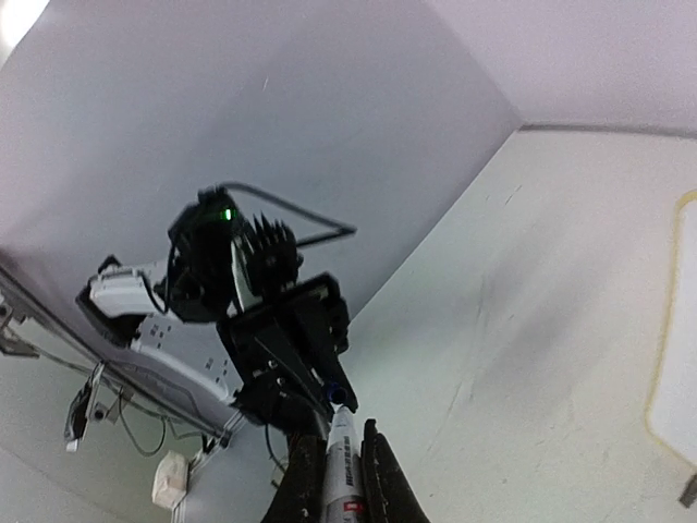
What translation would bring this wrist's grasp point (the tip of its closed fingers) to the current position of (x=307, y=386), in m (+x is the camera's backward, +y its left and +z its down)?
(-0.152, 0.025, 0.035)

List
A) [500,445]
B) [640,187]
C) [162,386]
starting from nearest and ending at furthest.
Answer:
[500,445] < [640,187] < [162,386]

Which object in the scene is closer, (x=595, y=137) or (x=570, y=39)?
(x=570, y=39)

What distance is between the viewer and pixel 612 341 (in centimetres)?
32.9

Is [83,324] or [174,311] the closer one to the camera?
[174,311]

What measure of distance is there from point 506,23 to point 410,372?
0.656m

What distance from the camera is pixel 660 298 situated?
304 mm

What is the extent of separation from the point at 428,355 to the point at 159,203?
22.32 inches

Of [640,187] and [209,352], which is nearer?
[640,187]

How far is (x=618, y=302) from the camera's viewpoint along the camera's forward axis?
0.349 meters

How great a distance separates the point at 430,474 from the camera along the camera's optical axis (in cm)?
40.7

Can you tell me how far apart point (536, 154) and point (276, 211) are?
1.762ft

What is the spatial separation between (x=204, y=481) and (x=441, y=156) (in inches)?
38.34

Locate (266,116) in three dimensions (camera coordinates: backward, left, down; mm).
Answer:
(-680, 144, -280)

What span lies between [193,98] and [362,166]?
36.5 cm

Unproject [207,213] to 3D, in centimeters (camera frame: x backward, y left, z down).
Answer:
(-30.8, 11.5, -4.1)

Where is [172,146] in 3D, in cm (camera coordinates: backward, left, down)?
(-64.9, 32.2, -21.9)

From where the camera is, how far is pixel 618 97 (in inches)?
18.96

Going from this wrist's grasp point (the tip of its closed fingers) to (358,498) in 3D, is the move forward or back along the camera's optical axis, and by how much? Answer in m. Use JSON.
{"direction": "back", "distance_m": 0.025}

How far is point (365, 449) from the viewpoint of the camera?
0.080 m

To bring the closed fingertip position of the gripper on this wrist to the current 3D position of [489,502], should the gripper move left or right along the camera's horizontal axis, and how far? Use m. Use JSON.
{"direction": "right", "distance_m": 0.156}

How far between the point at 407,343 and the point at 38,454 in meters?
1.619

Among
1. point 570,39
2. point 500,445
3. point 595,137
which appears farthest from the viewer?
point 595,137

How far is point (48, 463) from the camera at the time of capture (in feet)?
3.611

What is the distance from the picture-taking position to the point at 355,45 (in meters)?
0.680

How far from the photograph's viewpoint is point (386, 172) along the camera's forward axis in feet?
2.524

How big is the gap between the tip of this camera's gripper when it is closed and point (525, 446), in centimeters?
34.6
